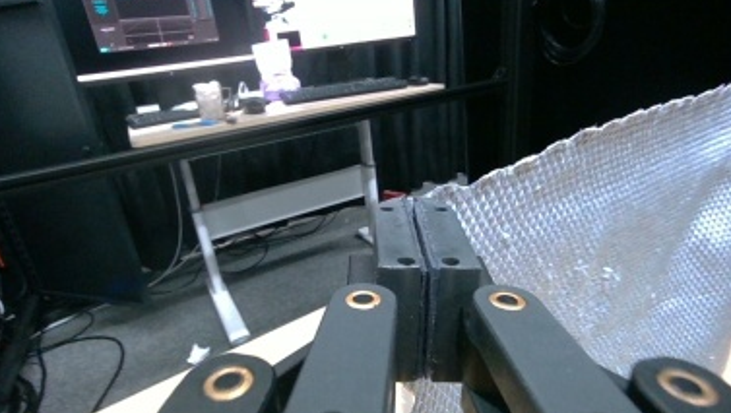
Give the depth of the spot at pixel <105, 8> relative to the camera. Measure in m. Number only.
1.256
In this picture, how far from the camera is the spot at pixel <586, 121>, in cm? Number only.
143.0
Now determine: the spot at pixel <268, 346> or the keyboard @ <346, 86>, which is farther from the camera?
keyboard @ <346, 86>
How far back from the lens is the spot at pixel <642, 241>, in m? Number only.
0.200
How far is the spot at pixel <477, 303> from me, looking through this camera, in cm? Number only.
7.1
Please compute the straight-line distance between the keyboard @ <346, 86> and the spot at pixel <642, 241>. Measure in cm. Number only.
140.4
